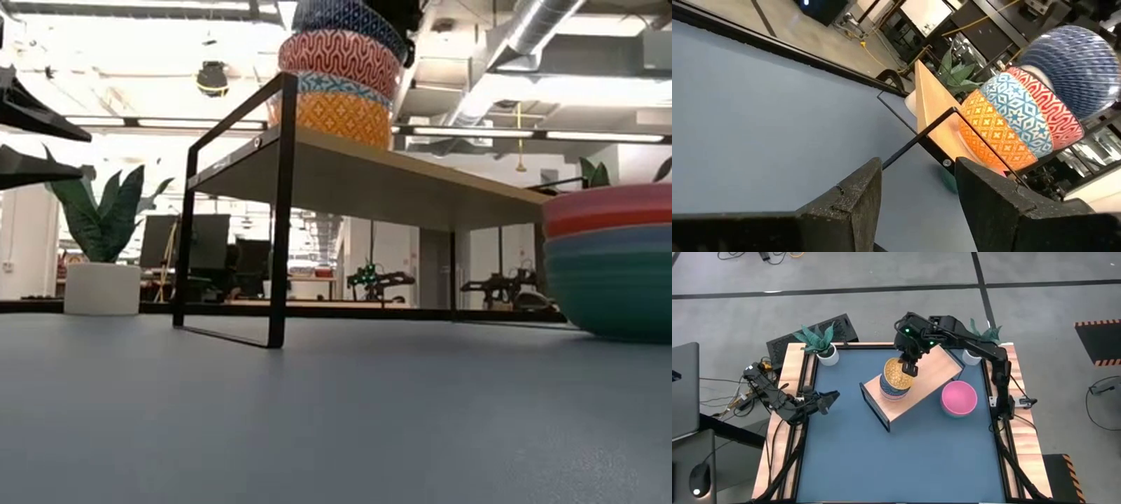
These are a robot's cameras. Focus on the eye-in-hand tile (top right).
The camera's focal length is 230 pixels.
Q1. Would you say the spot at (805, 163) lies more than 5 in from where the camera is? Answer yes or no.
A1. yes

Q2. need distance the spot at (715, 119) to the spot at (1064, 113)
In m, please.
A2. 0.341

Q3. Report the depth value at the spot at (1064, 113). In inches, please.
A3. 9.1

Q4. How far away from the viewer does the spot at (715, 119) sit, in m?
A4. 0.208

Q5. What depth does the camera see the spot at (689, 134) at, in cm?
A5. 18.3

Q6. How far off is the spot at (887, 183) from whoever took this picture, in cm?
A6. 36.3

